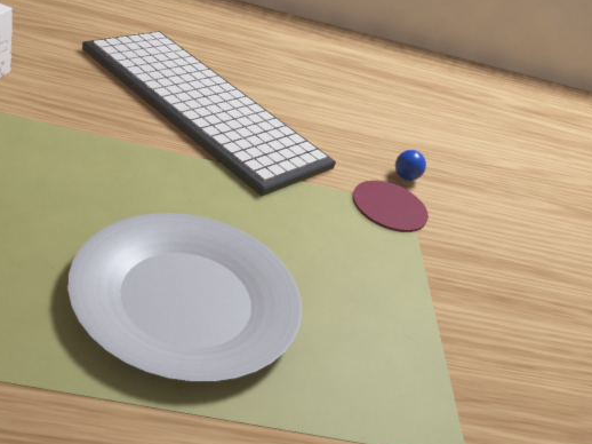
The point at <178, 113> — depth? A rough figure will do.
roughly 84 cm
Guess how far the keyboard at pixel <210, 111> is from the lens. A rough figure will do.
roughly 86 cm
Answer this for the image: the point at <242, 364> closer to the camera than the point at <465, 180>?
yep
